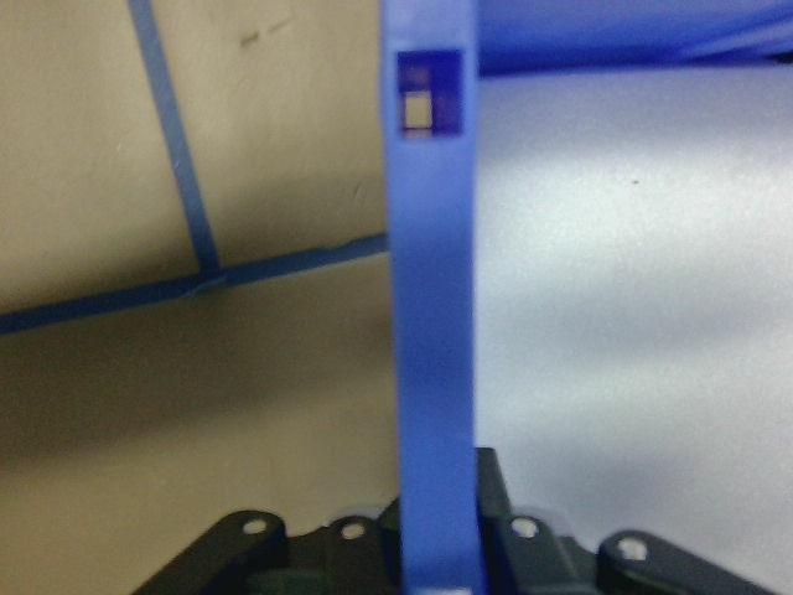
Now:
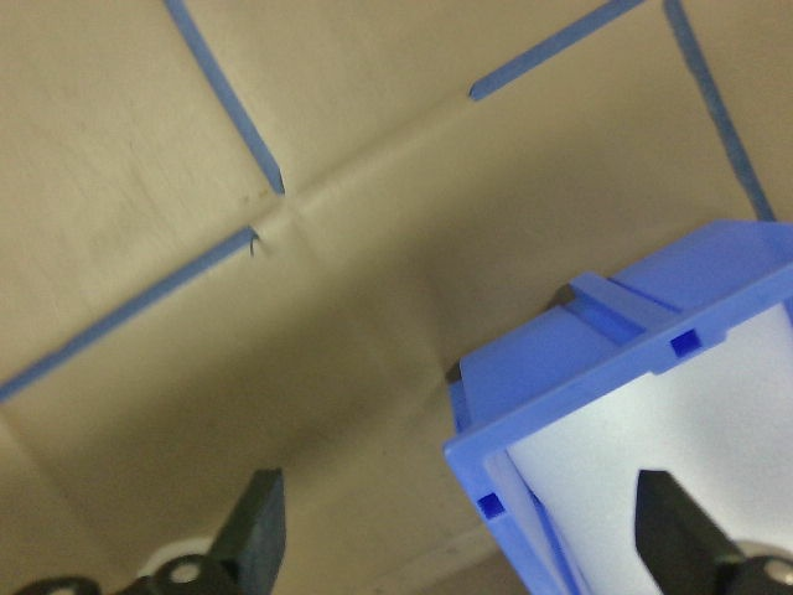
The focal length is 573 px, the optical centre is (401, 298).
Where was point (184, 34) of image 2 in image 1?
out of view
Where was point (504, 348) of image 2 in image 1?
out of view
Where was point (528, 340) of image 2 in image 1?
out of view
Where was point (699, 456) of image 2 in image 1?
out of view
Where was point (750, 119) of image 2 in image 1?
out of view
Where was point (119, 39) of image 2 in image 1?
out of view
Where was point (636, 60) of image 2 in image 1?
out of view
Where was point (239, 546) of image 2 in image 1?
on the gripper
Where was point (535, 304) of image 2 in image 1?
out of view
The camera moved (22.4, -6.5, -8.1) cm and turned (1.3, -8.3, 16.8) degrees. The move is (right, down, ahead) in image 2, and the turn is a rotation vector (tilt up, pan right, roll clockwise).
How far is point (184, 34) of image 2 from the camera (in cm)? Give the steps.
Match in image 1: out of view, so can't triangulate
Depth ≈ 32.7 cm
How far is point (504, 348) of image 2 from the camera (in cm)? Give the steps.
Match in image 1: out of view, so can't triangulate
Depth ≈ 33.1 cm
